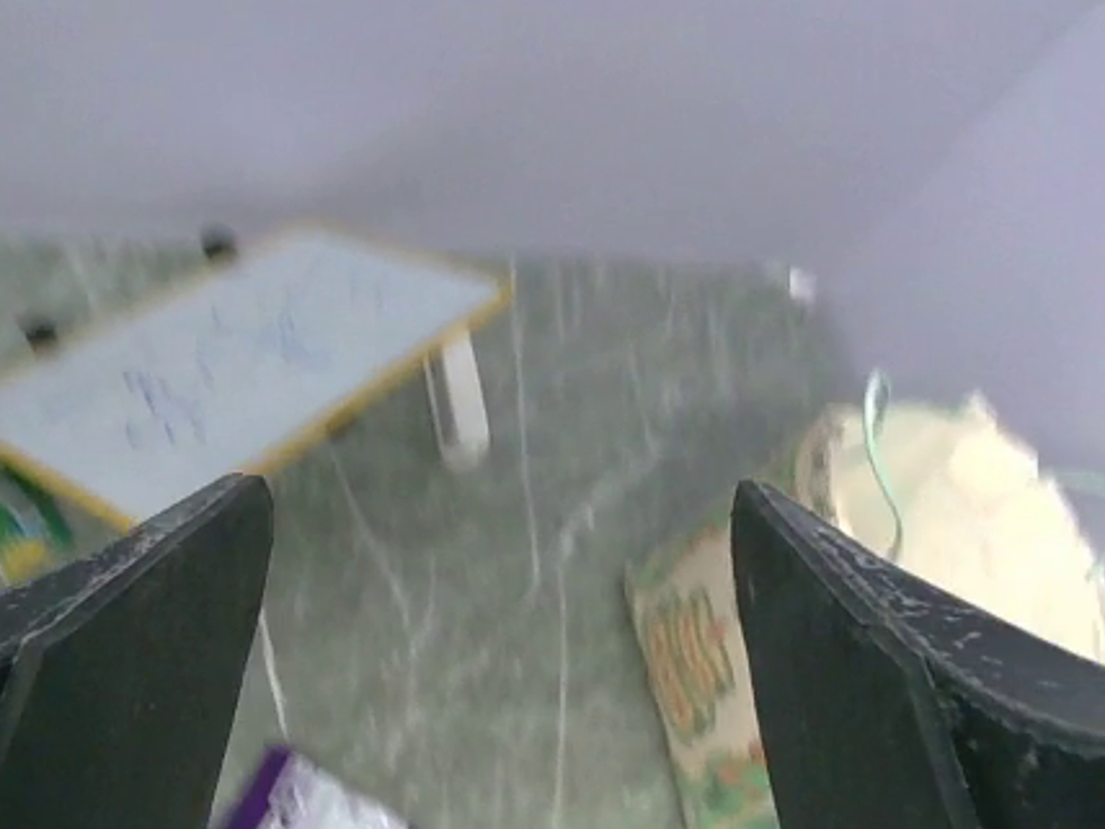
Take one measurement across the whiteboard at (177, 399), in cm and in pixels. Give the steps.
Physical size ≈ 30.1 cm
Edge pixels: (27, 474), (453, 263)
Size in pixels = √((453 - 27)² + (474 - 263)²) = 475 px
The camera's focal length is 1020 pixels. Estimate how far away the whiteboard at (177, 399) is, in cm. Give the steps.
Distance = focal length × physical size / size in pixels = 1020 × 30.1 / 475 = 64.6 cm
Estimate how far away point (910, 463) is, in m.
0.563
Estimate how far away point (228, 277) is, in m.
0.708
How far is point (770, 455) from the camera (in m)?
0.902
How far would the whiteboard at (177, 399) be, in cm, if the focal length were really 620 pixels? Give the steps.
Distance = focal length × physical size / size in pixels = 620 × 30.1 / 475 = 39.3 cm
